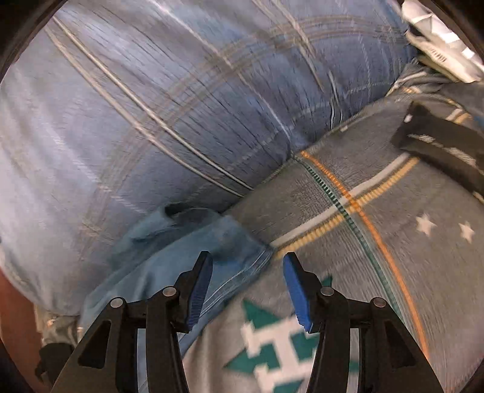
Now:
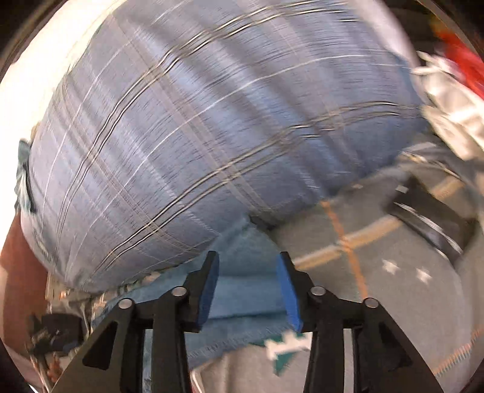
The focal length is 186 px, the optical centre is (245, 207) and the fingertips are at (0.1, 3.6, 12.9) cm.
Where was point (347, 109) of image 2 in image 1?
[308, 24]
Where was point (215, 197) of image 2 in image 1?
[143, 166]
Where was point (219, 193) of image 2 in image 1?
[147, 159]
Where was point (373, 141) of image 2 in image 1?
[355, 65]
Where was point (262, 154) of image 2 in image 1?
[193, 88]
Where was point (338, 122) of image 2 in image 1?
[301, 38]
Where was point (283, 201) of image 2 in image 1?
[241, 155]
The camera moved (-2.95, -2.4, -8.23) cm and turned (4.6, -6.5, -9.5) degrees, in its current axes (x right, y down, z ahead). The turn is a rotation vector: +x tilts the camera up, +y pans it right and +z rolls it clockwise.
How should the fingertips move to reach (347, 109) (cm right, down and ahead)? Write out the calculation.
Match in image 1: (308, 24)
Lens distortion: too large to triangulate
Estimated depth ≈ 17.9 cm
Right of the camera ≈ 12.4 cm
Down from the camera ≈ -11.9 cm
From the fingertips = (right, down, depth) − fingertips = (12.4, -11.9, 17.9) − (0.1, 3.6, 12.9) = (12.3, -15.5, 5.0) cm
Would the fingertips close on that exact spot? no
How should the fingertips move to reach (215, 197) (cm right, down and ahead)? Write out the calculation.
Match in image 1: (143, 166)
Lens distortion: too large to triangulate
Estimated depth ≈ 24.3 cm
Right of the camera = (x − centre x) × depth ÷ focal length = (215 − 245) × 24.3 ÷ 186 = -3.9 cm
Down from the camera = (y − centre y) × depth ÷ focal length = (197 − 207) × 24.3 ÷ 186 = -1.3 cm
From the fingertips = (right, down, depth) − fingertips = (-3.9, -1.3, 24.3) − (0.1, 3.6, 12.9) = (-4.0, -4.9, 11.4) cm
Would the fingertips close on that exact spot? no
